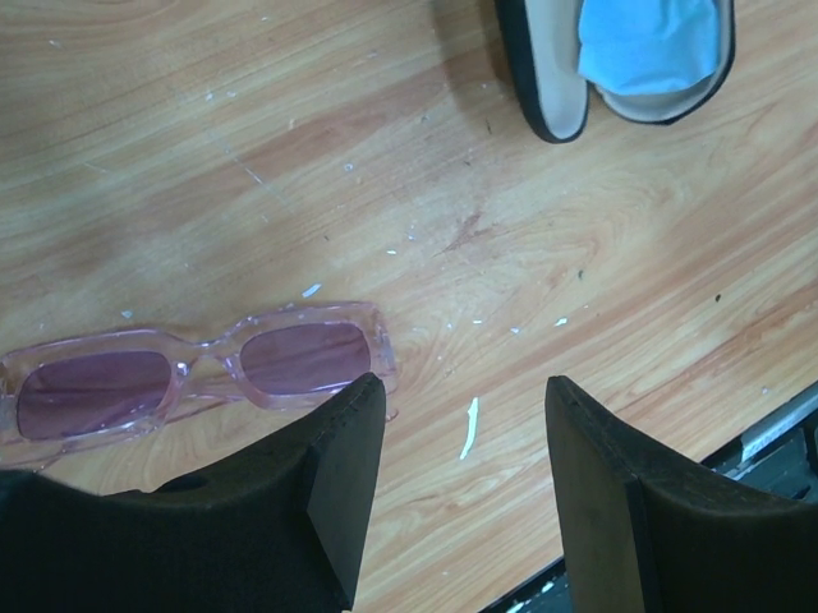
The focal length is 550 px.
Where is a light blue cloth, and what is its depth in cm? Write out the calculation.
Pixel: (648, 38)
Edge pixels: (582, 47), (718, 47)
Size in pixels = 718 - 582 = 136 px
Real size ≈ 5.9 cm
Depth = focal length · real size / size in pixels = 550 · 5.9 / 136 = 23.9 cm
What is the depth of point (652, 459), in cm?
8.9
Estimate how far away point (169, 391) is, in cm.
20.2
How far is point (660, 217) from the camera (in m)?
0.290
